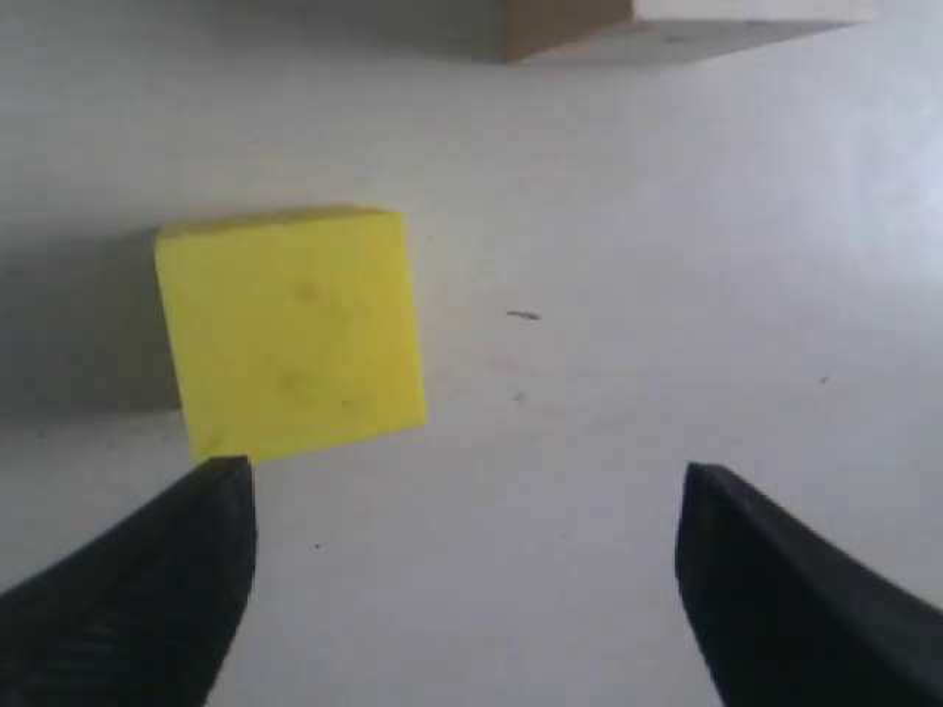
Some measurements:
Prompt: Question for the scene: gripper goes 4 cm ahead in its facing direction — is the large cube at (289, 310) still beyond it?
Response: yes

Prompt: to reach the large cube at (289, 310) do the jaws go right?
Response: no

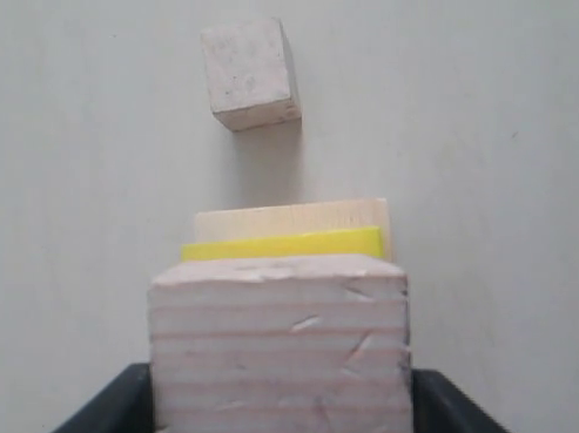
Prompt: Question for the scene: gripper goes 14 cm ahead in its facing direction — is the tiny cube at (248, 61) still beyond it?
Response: yes

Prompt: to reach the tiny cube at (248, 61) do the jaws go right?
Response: no

